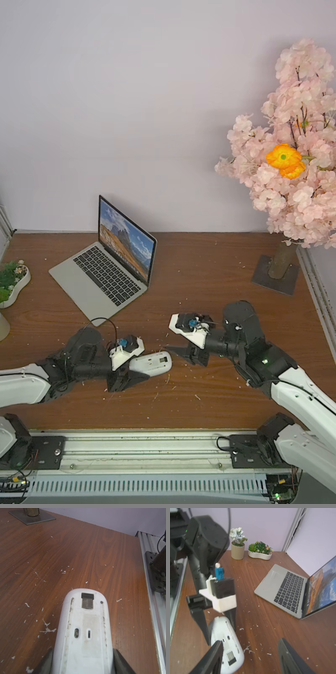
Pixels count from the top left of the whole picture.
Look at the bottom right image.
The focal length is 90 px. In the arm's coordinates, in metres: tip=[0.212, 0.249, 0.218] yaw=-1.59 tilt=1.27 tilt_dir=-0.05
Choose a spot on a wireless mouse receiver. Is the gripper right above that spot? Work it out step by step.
Wireless mouse receiver: pixel (232, 658)
Where the gripper would land: (240, 667)
Gap right in the picture ≈ -0.016 m
Gap up in the picture ≈ 0.011 m
Picture right, in the arm's axes = (cos(yaw), sin(yaw)) = (cos(-1.59), sin(-1.59)) = (-0.019, -1.000)
Picture up, in the arm's axes = (-sin(yaw), cos(yaw)) = (1.000, -0.019)
Move = gap right × picture right + gap up × picture up = -0.016 × (-0.019, -1.000) + 0.011 × (1.000, -0.019) = (0.011, 0.016) m
New position = tip + move = (0.212, 0.249) + (0.011, 0.016) = (0.223, 0.265) m
Length of the move = √(0.011² + 0.016²) = 0.019 m
Lined up (within 0.02 m)? 0.019 < 0.02, so yes
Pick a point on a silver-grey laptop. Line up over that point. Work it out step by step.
Silver-grey laptop: pixel (283, 588)
Where the gripper would land: (240, 667)
Gap right in the picture ≈ 0.197 m
Gap up in the picture ≈ 0.309 m
Picture right, in the arm's axes = (cos(yaw), sin(yaw)) = (cos(-1.59), sin(-1.59)) = (-0.019, -1.000)
Picture up, in the arm's axes = (-sin(yaw), cos(yaw)) = (1.000, -0.019)
Move = gap right × picture right + gap up × picture up = 0.197 × (-0.019, -1.000) + 0.309 × (1.000, -0.019) = (0.305, -0.203) m
New position = tip + move = (0.212, 0.249) + (0.305, -0.203) = (0.517, 0.046) m
Length of the move = √(0.305² + (-0.203)²) = 0.366 m
Lined up before moving (within 0.02 m)? 0.366 ≥ 0.02, so no
